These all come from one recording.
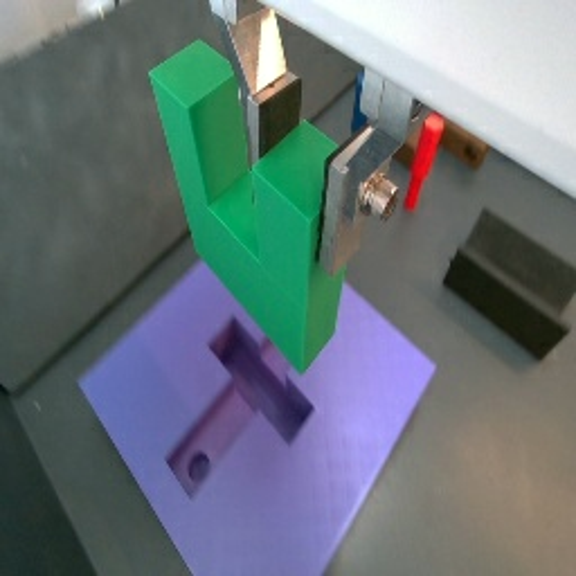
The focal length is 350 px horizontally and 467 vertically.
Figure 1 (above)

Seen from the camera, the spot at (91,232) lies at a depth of 39.2 centimetres.
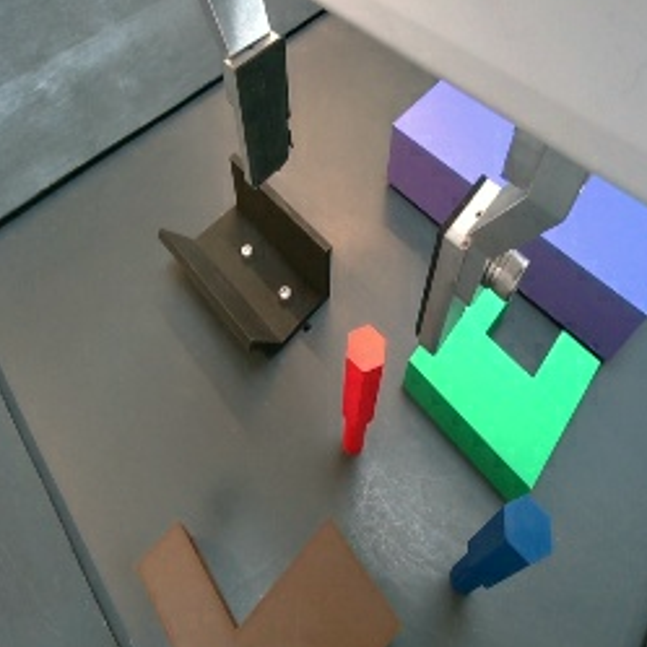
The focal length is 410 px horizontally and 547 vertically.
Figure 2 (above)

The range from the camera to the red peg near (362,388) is 22.0 centimetres.
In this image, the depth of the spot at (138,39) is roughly 44.0 centimetres.
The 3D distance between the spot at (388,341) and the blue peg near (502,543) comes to 17.0 centimetres.
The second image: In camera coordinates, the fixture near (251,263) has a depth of 36.2 centimetres.
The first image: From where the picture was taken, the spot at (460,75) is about 6.5 centimetres away.
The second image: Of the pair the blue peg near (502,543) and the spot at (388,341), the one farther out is the spot at (388,341).
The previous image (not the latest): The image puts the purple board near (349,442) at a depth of 29.0 centimetres.
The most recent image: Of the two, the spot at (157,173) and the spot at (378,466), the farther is the spot at (157,173).
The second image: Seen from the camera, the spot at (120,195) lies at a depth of 40.6 centimetres.
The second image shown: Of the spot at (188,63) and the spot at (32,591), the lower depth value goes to the spot at (32,591).
